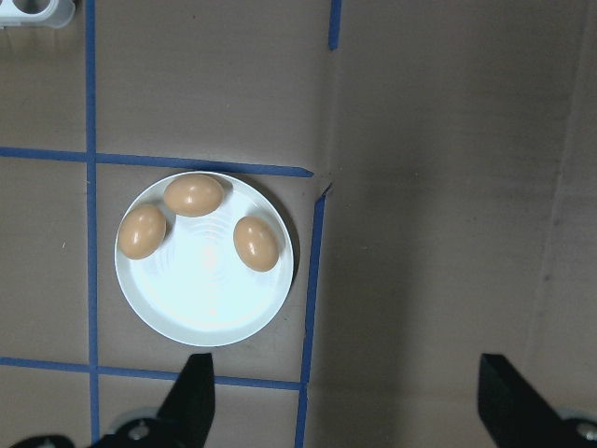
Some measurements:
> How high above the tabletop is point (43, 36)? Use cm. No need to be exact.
0
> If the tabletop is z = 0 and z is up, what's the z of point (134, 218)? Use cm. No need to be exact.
3
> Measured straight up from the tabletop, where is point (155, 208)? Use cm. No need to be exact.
2
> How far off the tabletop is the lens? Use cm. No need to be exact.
44
